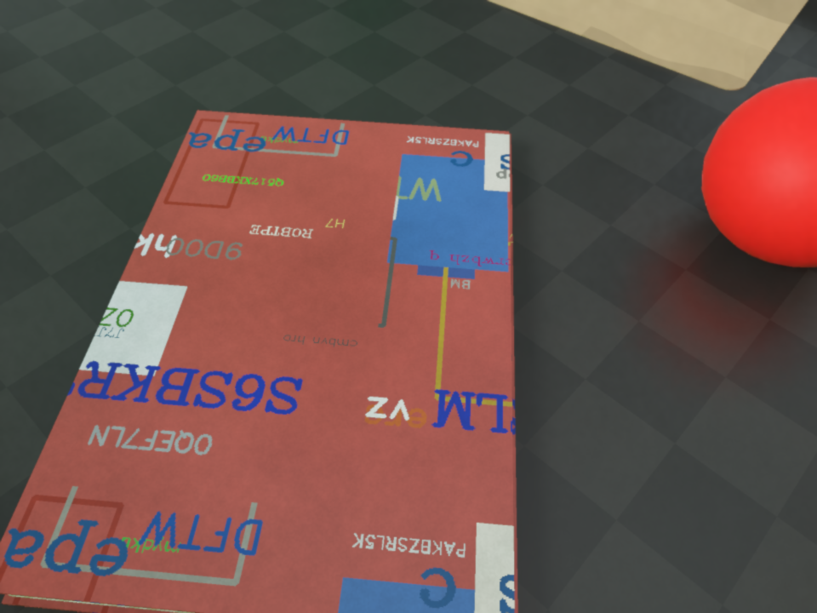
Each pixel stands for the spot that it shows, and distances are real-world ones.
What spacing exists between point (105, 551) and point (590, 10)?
35.5 cm

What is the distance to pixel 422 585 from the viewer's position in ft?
0.56

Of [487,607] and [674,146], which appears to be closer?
[487,607]

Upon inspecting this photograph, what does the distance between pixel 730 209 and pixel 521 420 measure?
0.356 feet

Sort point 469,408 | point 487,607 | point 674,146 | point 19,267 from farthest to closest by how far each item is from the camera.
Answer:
point 674,146
point 19,267
point 469,408
point 487,607

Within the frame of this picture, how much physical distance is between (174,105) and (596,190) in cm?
19.9

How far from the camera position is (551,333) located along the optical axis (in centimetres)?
23.8

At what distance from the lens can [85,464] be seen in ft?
0.62

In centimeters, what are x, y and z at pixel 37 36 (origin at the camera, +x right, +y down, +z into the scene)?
(-19.5, -14.2, 34.9)

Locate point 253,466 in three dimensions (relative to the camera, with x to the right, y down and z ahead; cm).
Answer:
(-4.5, 4.6, 19.1)

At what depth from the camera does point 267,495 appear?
186 millimetres

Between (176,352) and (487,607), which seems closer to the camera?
(487,607)

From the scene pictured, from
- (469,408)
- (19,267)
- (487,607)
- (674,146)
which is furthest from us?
(674,146)

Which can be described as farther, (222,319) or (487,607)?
(222,319)

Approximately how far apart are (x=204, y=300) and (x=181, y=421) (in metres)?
0.05

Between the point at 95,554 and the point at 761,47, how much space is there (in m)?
0.38

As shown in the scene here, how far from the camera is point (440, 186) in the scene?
265 millimetres

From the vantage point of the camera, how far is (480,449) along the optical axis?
0.642 feet

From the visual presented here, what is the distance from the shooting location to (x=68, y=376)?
0.22 m

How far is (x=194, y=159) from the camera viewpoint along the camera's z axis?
272 mm

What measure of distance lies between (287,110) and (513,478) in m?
0.21

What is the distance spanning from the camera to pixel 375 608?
0.17 meters

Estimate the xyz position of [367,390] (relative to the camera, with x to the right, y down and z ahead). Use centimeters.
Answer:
(-1.3, 2.6, 20.7)
